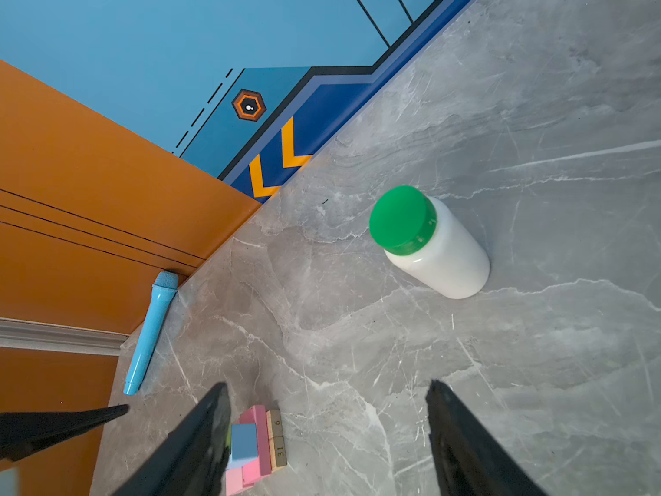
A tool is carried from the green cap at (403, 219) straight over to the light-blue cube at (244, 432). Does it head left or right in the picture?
left

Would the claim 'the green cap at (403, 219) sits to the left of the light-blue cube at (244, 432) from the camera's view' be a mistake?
yes

